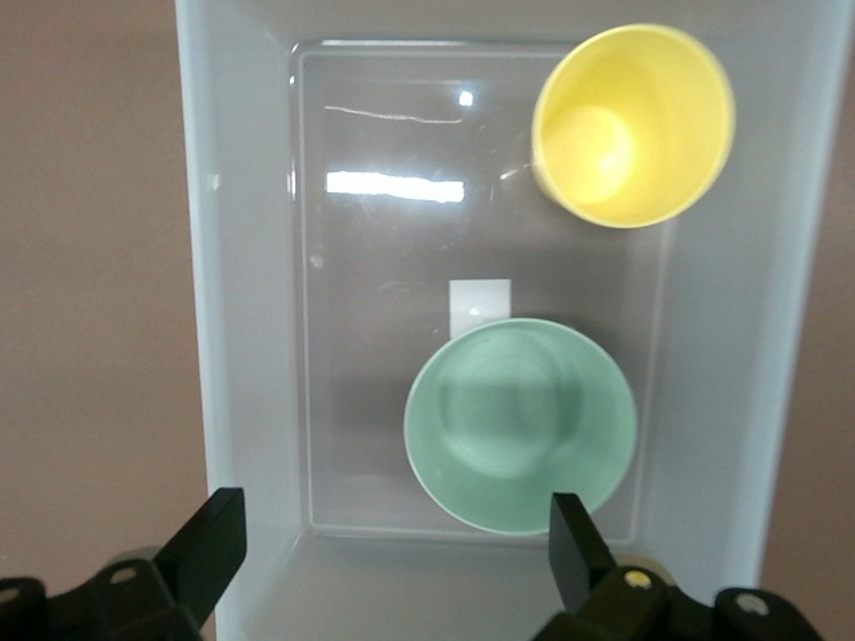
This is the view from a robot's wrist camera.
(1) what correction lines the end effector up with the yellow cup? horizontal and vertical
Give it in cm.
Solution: right 11.6 cm, then up 16.0 cm
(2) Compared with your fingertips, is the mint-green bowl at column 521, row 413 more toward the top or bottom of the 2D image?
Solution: top
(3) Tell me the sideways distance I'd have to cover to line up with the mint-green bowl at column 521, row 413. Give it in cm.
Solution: right 6.5 cm
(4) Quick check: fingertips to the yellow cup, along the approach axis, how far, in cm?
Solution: 12.0 cm
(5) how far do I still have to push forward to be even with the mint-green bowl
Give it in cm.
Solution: 15.4 cm
